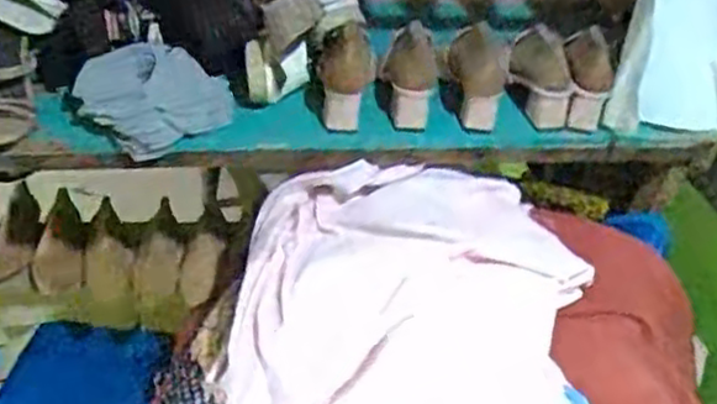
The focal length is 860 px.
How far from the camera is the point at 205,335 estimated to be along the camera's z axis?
125.2 centimetres

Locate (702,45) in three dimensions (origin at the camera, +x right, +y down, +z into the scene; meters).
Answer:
(0.487, -0.222, 1.243)

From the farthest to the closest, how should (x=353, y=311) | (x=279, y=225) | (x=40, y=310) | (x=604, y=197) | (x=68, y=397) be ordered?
(x=40, y=310) → (x=68, y=397) → (x=604, y=197) → (x=279, y=225) → (x=353, y=311)

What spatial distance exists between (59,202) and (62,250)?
0.134 metres

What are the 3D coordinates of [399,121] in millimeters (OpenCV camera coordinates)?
(56, -113, 1209)

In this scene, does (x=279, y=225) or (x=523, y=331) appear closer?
(x=523, y=331)

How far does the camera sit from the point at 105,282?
4.914 ft

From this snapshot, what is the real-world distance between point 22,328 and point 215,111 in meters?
0.698

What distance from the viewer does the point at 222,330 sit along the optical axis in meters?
1.219

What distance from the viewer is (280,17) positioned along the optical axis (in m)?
1.264

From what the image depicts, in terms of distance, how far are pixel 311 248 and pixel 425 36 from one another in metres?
0.363

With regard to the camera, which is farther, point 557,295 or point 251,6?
point 251,6

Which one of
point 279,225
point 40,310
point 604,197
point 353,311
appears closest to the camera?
point 353,311

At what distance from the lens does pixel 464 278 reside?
1000mm

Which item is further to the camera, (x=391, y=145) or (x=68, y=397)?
(x=68, y=397)

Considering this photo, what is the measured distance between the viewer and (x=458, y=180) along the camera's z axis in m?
1.231

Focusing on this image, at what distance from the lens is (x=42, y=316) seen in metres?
1.627

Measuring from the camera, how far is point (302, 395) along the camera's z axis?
1.069 metres

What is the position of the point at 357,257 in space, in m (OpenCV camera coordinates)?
(-0.002, 0.073, 1.127)

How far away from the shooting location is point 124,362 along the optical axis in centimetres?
150.9

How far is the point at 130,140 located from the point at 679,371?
0.741 metres

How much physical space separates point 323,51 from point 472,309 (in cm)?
46.8

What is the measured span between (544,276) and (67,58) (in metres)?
0.735
